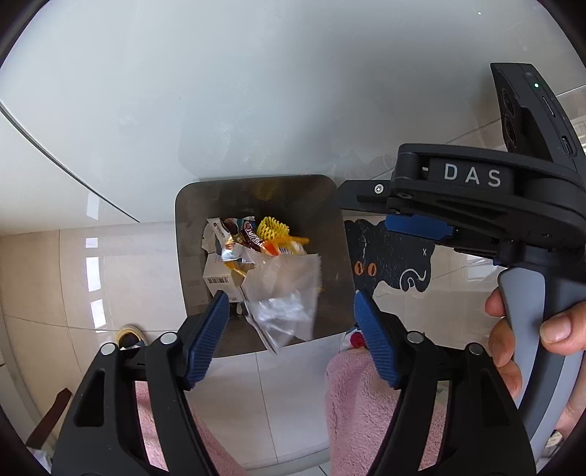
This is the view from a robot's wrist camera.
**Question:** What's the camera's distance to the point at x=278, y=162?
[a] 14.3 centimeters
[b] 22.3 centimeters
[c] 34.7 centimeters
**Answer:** b

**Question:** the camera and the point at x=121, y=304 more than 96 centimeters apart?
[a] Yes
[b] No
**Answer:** b

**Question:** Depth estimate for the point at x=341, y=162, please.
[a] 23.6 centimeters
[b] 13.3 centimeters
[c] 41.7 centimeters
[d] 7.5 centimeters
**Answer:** a

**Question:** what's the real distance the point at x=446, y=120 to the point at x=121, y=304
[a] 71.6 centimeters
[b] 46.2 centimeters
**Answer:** a

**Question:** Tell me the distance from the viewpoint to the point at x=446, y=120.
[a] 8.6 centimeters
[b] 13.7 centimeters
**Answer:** b

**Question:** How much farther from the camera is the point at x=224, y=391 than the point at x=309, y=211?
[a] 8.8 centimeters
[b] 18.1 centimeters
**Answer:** b

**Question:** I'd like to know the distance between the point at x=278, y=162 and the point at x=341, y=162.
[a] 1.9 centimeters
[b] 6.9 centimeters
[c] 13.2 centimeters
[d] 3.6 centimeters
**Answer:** b

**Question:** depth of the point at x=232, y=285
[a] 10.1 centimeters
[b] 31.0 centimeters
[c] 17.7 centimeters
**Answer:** b

